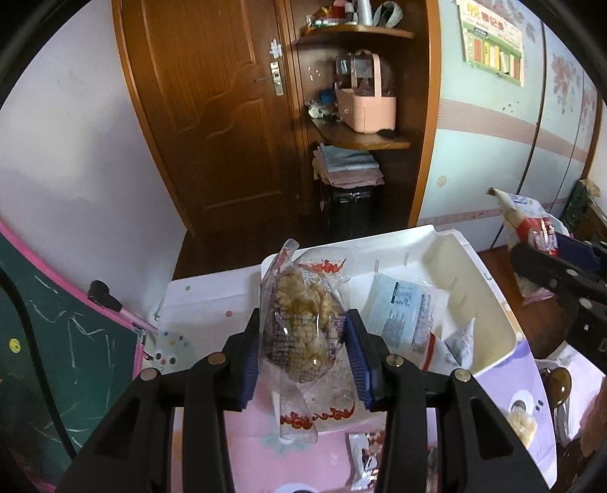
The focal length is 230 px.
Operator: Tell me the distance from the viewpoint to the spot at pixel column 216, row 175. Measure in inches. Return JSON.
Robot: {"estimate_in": 50.5}
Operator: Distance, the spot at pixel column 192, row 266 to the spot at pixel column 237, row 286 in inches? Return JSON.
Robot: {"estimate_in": 44.3}
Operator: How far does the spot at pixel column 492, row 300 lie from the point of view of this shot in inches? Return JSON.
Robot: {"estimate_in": 9.5}
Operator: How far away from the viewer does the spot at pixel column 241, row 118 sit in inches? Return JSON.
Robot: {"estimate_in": 41.8}
